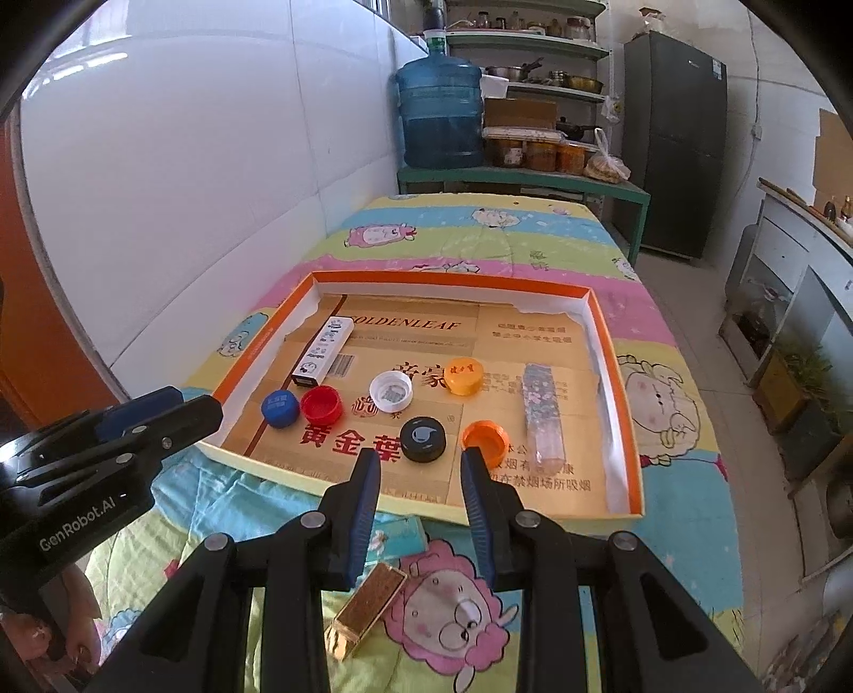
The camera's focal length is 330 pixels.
Distance of the orange-rimmed cardboard tray from the lens? Measure in cm. Answer: 23.1
Do you know how wide the black cap at (423,438) is? Measure in cm. Answer: 3.0
Before I do anything, I need to know how wide the yellow cap at (464,376) is. Measure in cm. Answer: 3.0
nearer the camera? the gold box at (368,611) or the white box at (323,359) Answer: gold box
Is the white cap at (391,392) small enough across to fit a 6 cm opening? Answer: Yes
Tell me how far into the scene the red cap at (321,403) sits, measured from the camera. Measure in cm. Answer: 24.1
